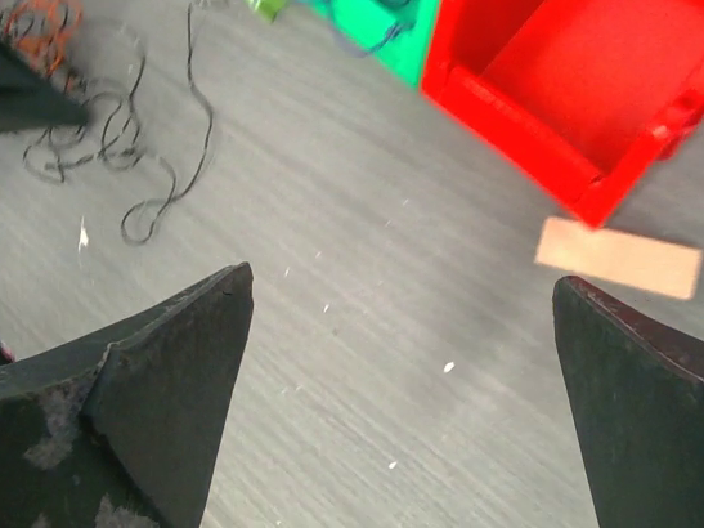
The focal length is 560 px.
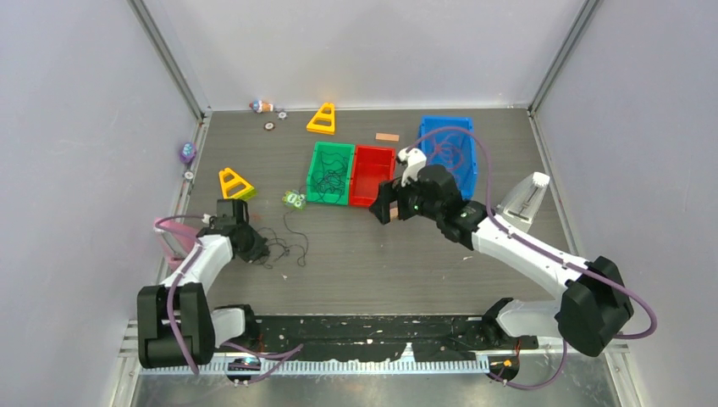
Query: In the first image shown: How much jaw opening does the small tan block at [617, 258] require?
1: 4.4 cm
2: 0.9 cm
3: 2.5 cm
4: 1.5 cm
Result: 3: 2.5 cm
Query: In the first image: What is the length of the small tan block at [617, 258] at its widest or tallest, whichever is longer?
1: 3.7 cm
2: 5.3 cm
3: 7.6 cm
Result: 3: 7.6 cm
